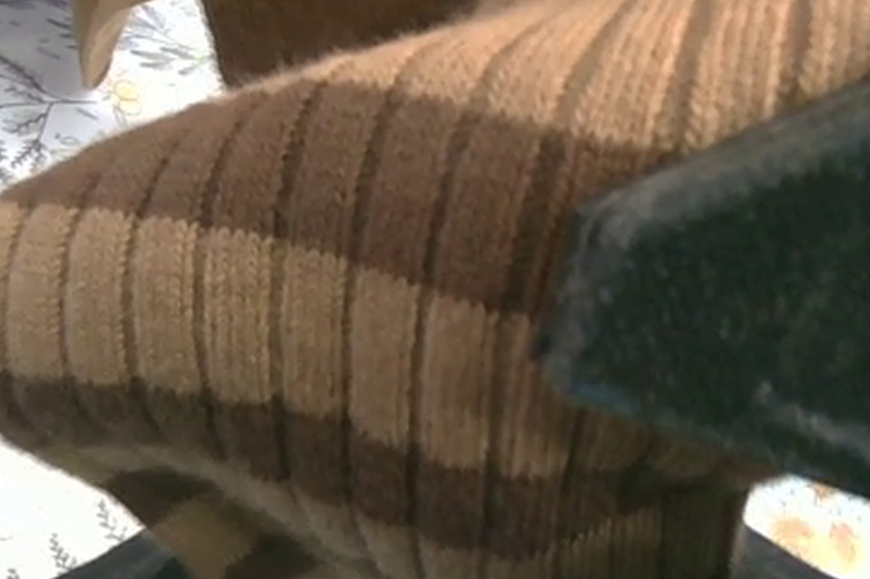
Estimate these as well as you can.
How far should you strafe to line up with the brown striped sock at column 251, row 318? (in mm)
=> About 14mm left, I think.
